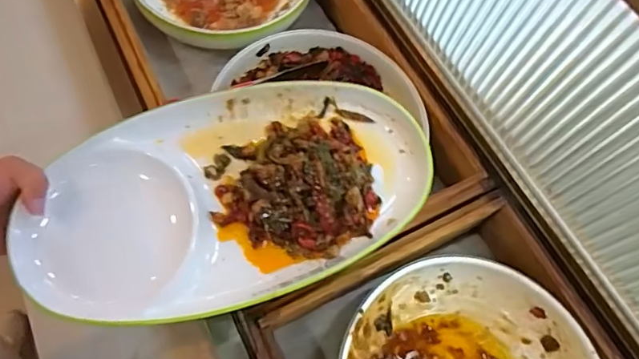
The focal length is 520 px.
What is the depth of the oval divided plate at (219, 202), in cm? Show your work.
Opposite edges: (9, 259), (429, 146)
Real span ≈ 38.5 cm
Span in the image = √((429 - 9)² + (259 - 146)²) = 435 px
Depth = focal length · real span / span in the image = 520 · 38.5 / 435 = 46.0 cm
